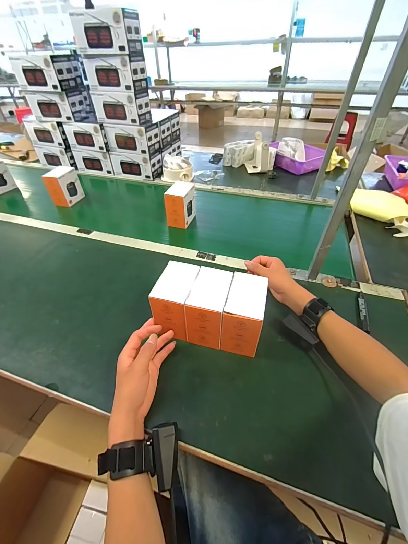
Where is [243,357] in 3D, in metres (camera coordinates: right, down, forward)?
(0.073, 0.156, 0.434)

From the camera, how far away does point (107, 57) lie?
0.788m

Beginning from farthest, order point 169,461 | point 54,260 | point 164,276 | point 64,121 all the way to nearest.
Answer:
point 64,121
point 54,260
point 164,276
point 169,461

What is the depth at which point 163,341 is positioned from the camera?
42.7cm

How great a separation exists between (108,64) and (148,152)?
0.283 meters

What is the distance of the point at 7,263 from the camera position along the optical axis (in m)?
0.620

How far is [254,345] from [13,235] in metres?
0.766

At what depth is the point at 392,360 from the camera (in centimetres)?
35.3

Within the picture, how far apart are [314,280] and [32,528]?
1.163m

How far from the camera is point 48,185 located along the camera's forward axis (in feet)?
2.663

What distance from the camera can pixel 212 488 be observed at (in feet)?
1.611

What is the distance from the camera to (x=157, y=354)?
0.419 meters

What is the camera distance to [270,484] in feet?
1.019

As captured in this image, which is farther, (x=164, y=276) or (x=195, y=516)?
(x=195, y=516)

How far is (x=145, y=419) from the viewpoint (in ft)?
1.156

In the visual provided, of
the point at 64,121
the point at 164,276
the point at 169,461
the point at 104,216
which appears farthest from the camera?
the point at 104,216

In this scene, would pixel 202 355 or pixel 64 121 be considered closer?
pixel 202 355

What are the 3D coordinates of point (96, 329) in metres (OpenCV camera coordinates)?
(-0.215, 0.116, 0.479)

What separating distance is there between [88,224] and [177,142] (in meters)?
0.603

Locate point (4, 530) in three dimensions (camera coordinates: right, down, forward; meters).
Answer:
(-0.569, 0.736, 0.681)

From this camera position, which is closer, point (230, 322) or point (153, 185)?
point (230, 322)

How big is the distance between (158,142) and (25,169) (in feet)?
2.296

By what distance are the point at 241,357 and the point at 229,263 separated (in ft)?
0.868
